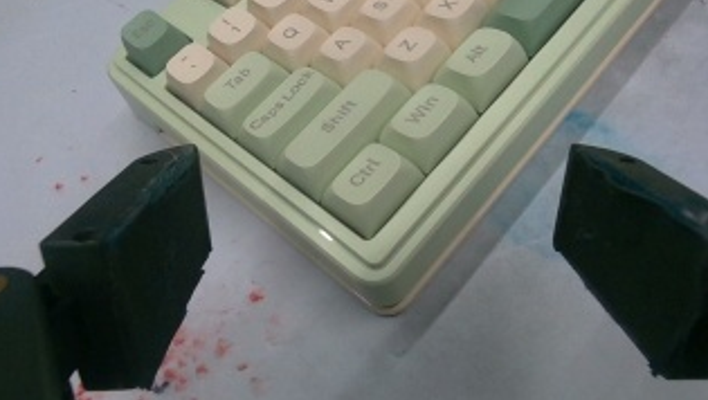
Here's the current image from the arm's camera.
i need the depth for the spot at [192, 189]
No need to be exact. 10 cm or so.
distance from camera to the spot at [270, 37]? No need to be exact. Estimated at 16 cm.
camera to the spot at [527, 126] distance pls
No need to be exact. Around 13 cm.
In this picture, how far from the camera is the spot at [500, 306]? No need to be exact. Depth: 13 cm.
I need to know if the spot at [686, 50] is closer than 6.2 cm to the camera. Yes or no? No
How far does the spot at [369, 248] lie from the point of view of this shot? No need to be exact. The spot at [369, 248] sits about 12 cm away.
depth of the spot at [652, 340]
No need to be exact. Around 8 cm.
